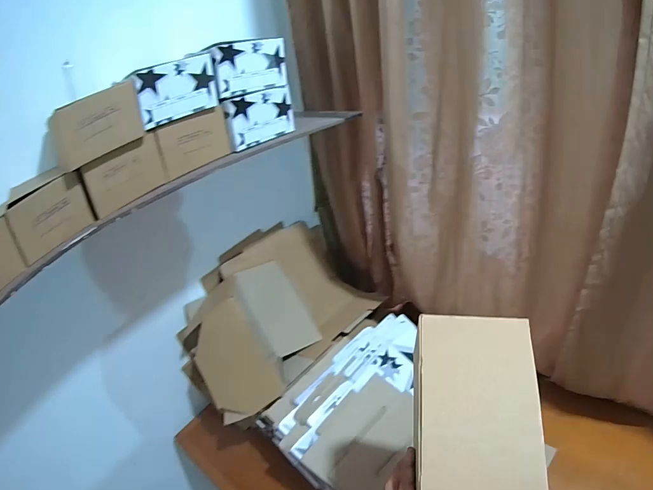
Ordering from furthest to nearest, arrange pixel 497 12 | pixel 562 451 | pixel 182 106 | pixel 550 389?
1. pixel 550 389
2. pixel 562 451
3. pixel 182 106
4. pixel 497 12

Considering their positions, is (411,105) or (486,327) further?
(411,105)

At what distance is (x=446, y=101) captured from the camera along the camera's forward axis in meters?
0.665

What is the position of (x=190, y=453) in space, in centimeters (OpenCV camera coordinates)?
(-42.8, 58.4, 98.9)

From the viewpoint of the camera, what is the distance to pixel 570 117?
517 mm

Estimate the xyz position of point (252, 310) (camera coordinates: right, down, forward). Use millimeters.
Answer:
(-195, 164, 1005)

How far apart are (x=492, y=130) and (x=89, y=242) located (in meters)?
0.873

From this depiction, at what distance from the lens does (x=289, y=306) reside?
41.43 inches

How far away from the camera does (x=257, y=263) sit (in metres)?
1.103

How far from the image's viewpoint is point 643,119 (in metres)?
0.417

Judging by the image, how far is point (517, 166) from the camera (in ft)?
2.089

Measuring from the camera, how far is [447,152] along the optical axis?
72.3 cm

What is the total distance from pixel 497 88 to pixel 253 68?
1.440 ft

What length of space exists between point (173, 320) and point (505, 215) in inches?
34.22

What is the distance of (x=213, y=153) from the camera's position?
0.689m

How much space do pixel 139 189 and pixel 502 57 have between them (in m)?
0.634

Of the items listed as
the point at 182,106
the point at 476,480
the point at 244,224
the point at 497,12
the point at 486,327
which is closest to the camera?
the point at 476,480

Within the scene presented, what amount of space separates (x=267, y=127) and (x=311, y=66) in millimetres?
316

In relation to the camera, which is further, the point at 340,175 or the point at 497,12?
the point at 340,175

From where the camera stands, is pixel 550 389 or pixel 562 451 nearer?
pixel 562 451

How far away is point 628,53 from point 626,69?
0.085 ft

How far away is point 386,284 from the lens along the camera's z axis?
1252 mm

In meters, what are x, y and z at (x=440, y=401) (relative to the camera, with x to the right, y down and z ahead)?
(0.118, 0.167, 0.381)
